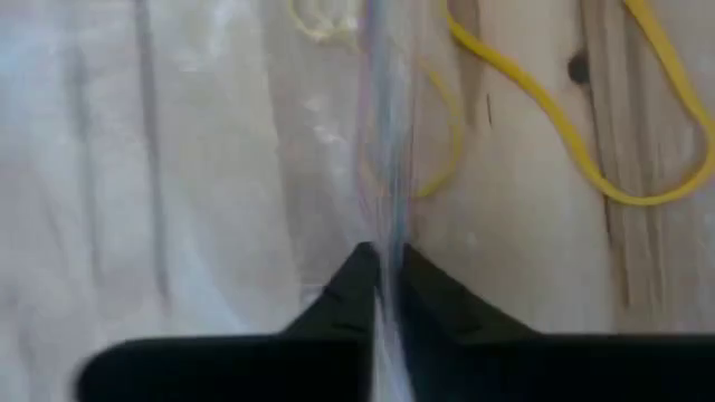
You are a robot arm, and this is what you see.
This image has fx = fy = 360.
[request] distance camera the point at (x=41, y=162)
(in cm) Return JSON.
[reply] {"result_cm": 15.5}
[request] Is it the point at (x=652, y=107) or the point at (x=46, y=265) that's farther from the camera? Return JSON.
[reply] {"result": "point at (x=46, y=265)"}
[request] I need to know: is the point at (x=502, y=255) over 20 cm from the camera? Return JSON.
[reply] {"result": false}
[request] Does the point at (x=497, y=117) or the point at (x=120, y=67) sit farther from the camera? Return JSON.
[reply] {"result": "point at (x=120, y=67)"}
[request] Find the distance between the point at (x=634, y=249) and the camera. (in cm) Return JSON.
[reply] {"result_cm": 10.3}
[request] Measure the point at (x=652, y=107) to the point at (x=497, y=117), straight line. (in cm) Return JSON.
[reply] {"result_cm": 4.1}
